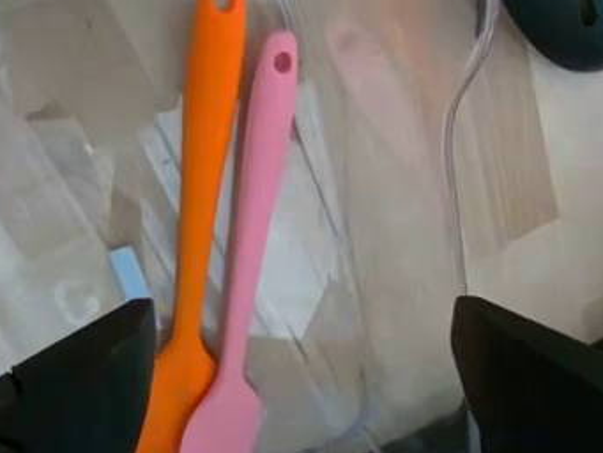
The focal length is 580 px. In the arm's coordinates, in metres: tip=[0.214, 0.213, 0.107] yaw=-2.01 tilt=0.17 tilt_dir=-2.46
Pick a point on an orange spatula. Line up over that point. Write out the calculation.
Orange spatula: at (200, 181)
Spot straight below the gripper: (247, 155)
Offset right in the picture ≈ -0.017 m
Offset up in the picture ≈ -0.009 m
Picture right, in the arm's axes = (cos(yaw), sin(yaw)) = (cos(-2.01), sin(-2.01)) = (-0.425, -0.905)
Picture up, in the arm's axes = (-sin(yaw), cos(yaw)) = (0.905, -0.425)
Move = offset right · picture right + offset up · picture up = -0.017 · (-0.425, -0.905) + (-0.009) · (0.905, -0.425) = (-0.001, 0.019) m
New position = tip + move = (0.214, 0.213) + (-0.001, 0.019) = (0.213, 0.232) m
Distance to move = √((-0.001)² + 0.019²) = 0.019 m
Lined up before moving (within 0.02 m)? 0.019 < 0.02, so yes
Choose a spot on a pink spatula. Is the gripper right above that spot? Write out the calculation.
Pink spatula: at (251, 252)
Spot straight below the gripper: (247, 155)
Offset right in the picture ≈ 0.002 m
Offset up in the picture ≈ -0.041 m
Picture right, in the arm's axes = (cos(yaw), sin(yaw)) = (cos(-2.01), sin(-2.01)) = (-0.425, -0.905)
Picture up, in the arm's axes = (-sin(yaw), cos(yaw)) = (0.905, -0.425)
Move = offset right · picture right + offset up · picture up = 0.002 · (-0.425, -0.905) + (-0.041) · (0.905, -0.425) = (-0.038, 0.016) m
New position = tip + move = (0.214, 0.213) + (-0.038, 0.016) = (0.176, 0.229) m
Distance to move = √((-0.038)² + 0.016²) = 0.041 m
Lined up (within 0.02 m)? 0.041 ≥ 0.02, so no
